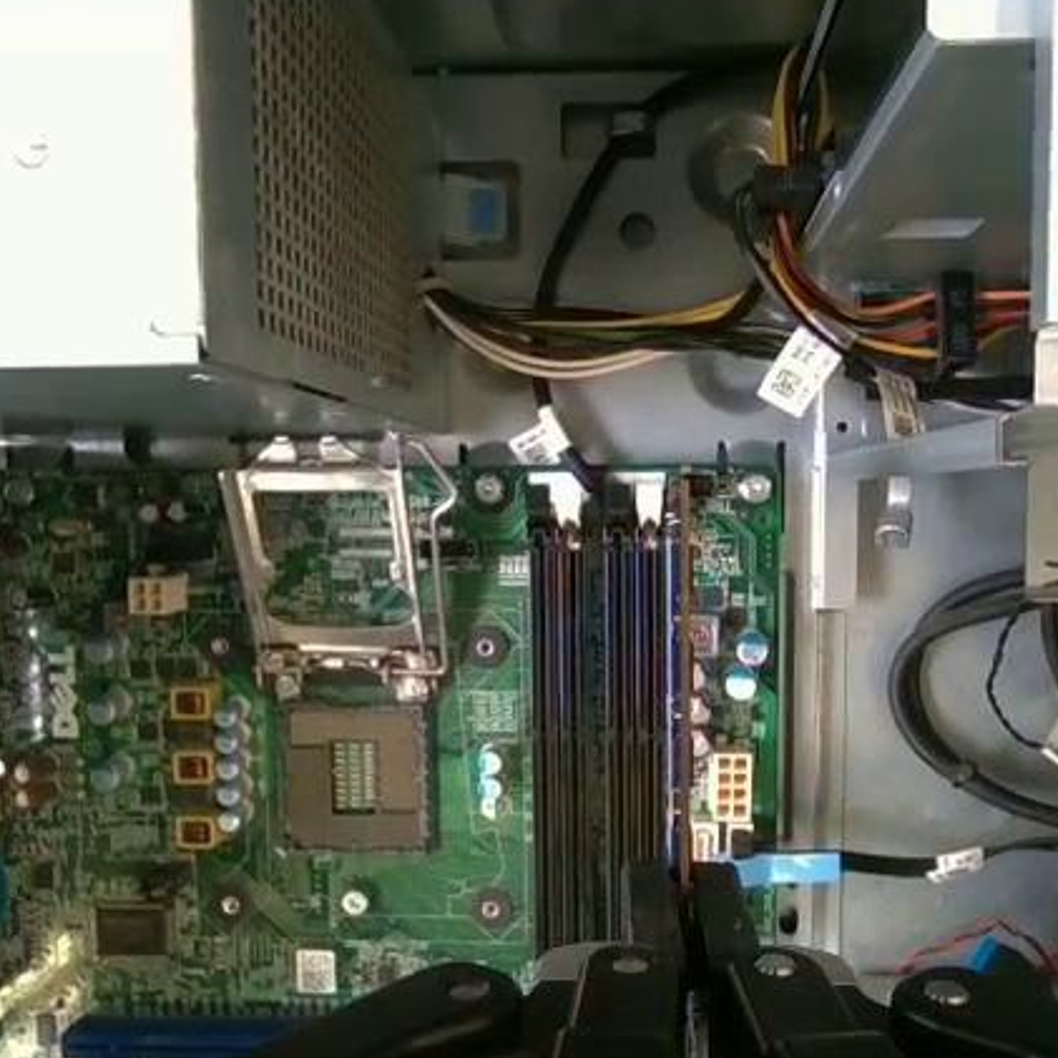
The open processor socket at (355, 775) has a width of 0.040 metres.
